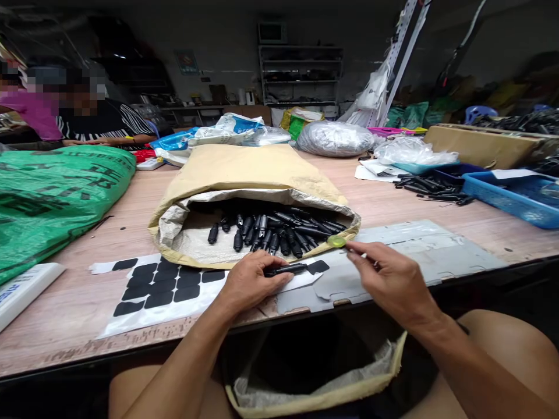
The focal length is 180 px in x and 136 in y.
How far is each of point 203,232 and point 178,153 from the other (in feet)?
1.92

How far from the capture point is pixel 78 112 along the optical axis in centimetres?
97.8

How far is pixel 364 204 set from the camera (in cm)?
53.2

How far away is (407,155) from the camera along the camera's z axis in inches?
26.32

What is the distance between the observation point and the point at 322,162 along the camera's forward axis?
2.830 feet

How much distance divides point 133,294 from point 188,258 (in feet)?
0.35

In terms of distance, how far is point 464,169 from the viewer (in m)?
0.66

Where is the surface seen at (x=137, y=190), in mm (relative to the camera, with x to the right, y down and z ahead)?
(-522, -93, 675)

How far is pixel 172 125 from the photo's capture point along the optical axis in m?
3.26

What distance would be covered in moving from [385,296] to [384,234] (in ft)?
0.78

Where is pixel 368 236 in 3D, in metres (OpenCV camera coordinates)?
(0.202, 0.081, 0.407)

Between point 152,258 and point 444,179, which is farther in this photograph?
point 444,179

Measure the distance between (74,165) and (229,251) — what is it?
2.079 feet

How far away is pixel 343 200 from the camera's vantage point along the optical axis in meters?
0.49

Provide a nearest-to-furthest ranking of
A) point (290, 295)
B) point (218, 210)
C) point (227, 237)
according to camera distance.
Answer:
point (290, 295), point (227, 237), point (218, 210)

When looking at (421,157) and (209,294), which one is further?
(421,157)

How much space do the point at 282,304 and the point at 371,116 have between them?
1.54m

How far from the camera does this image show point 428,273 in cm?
31.8

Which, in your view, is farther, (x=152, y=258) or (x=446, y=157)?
(x=446, y=157)

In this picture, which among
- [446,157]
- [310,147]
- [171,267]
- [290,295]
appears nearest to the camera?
[290,295]

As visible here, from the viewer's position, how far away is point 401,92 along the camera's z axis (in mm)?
3480

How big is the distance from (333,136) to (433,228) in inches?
26.71

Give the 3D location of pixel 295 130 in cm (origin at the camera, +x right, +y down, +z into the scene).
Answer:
(10.8, -70.6, 120.6)
